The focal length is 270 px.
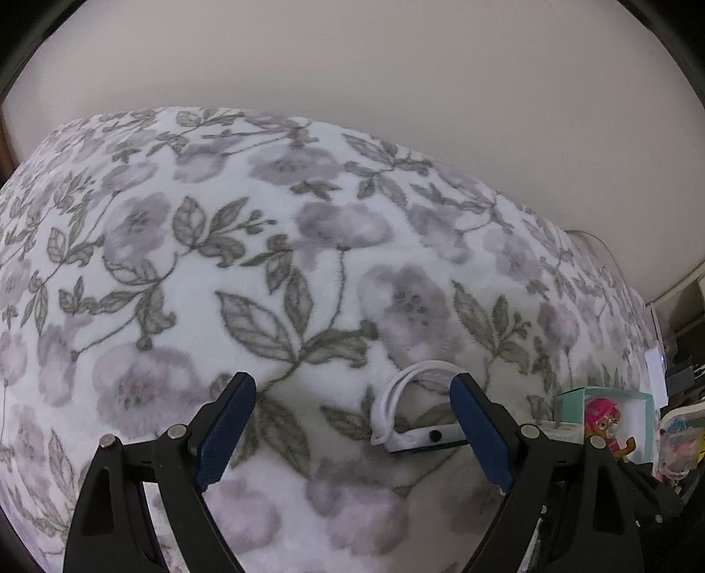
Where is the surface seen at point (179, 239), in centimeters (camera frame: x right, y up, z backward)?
(-11.5, 4.3, -15.1)

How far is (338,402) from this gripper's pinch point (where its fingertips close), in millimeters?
17

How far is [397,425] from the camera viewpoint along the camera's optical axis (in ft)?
0.436

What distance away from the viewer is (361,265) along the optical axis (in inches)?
6.77

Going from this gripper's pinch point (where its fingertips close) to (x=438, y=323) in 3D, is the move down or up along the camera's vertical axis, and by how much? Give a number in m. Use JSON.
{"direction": "up", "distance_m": 0.022}

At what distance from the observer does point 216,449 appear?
0.234 feet

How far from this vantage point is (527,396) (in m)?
0.157

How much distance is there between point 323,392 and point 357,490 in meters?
0.056

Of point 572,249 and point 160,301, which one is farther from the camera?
point 572,249

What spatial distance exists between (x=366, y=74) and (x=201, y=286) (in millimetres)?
271

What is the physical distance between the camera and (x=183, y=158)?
0.609 ft

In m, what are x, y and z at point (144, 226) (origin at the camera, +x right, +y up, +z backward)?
(-0.151, 0.056, -0.149)

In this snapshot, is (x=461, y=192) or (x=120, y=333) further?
(x=461, y=192)

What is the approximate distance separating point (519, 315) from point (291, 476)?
0.195m

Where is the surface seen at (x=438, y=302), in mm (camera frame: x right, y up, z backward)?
(58, 1, -173)

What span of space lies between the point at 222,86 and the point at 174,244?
26.1 centimetres

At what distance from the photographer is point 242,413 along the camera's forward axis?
0.096 metres

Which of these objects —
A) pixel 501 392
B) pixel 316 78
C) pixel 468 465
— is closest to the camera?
pixel 468 465

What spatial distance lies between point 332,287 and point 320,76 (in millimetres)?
255

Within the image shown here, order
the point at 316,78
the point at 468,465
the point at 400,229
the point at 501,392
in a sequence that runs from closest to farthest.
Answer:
the point at 468,465 < the point at 501,392 < the point at 400,229 < the point at 316,78

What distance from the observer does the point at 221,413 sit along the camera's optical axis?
82 mm

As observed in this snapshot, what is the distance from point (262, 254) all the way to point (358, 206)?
83 mm

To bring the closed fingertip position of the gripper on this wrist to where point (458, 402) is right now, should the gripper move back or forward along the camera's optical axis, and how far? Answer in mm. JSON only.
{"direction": "back", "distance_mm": 27}

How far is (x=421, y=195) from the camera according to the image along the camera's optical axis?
220mm

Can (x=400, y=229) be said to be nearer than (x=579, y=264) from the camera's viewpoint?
Yes

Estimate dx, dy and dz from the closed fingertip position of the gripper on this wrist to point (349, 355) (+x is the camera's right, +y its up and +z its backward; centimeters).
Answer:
(-0.1, 0.7, -1.4)

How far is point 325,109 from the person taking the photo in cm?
26.0
